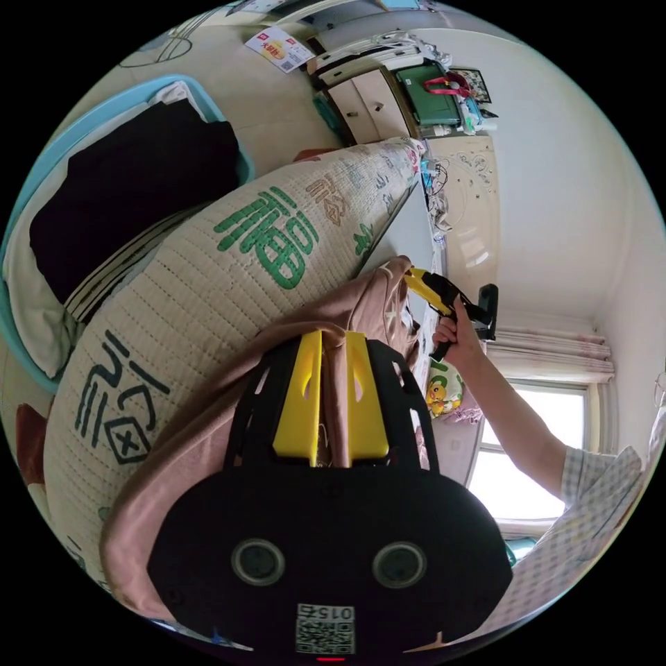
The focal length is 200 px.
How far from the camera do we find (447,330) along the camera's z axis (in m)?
0.342

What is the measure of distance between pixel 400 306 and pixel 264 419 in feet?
1.350

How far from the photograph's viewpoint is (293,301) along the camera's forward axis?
0.612ft

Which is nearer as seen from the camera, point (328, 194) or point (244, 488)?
point (244, 488)

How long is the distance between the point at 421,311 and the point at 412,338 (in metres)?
0.252

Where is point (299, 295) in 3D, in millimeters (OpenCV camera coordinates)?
(-36, -46, 194)

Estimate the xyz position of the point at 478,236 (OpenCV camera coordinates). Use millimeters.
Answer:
(1363, -980, 1400)

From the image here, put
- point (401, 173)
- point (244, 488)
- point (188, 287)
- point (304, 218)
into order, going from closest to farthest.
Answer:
point (244, 488) < point (188, 287) < point (304, 218) < point (401, 173)

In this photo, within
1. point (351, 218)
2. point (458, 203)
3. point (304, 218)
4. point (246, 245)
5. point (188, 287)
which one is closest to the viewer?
point (188, 287)

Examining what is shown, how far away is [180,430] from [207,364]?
5.1cm

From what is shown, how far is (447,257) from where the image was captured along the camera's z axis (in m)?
1.724

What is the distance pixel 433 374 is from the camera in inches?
53.18

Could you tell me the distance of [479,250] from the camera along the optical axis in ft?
4.946

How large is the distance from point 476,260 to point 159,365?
233.5 cm

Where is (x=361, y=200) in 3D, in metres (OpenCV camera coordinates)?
(0.050, -0.256, 0.302)

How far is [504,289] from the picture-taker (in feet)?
5.451

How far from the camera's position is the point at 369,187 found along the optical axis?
332mm

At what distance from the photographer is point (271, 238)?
163 mm

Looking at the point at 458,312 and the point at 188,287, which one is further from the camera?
the point at 458,312

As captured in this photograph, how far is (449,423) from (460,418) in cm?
24.4

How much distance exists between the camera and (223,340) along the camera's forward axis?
0.429ft

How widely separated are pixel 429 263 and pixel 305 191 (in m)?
0.974

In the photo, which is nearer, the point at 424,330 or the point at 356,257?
the point at 356,257
